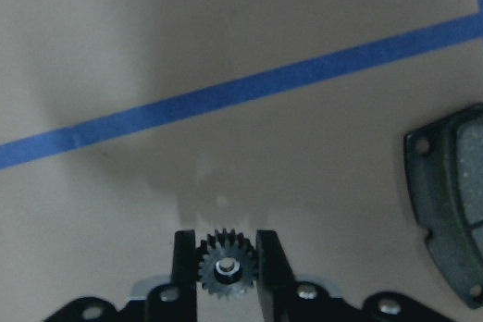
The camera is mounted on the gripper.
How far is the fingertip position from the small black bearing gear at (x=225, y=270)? Distance is 0.012 m.
